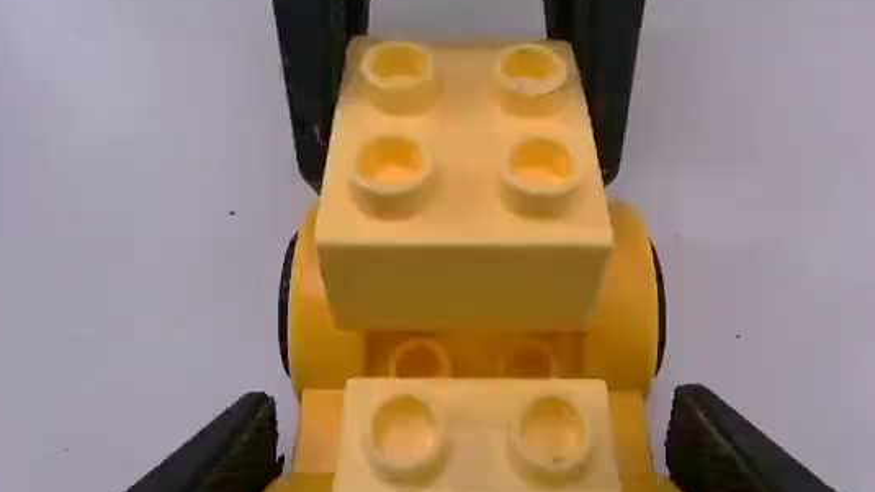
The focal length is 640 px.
> narrower than 2 centimeters, the yellow block seen at (465, 216)? Write 1 for yes and 0 for no.
0
> Determine the distance from the dark wheel seen at (287, 270) to the yellow block seen at (465, 216). Give it in cm. Just the number.
4.0
> Okay, the fixed block seen at (468, 478) versus the dark wheel seen at (287, 270): which one's closer to the camera?
fixed block
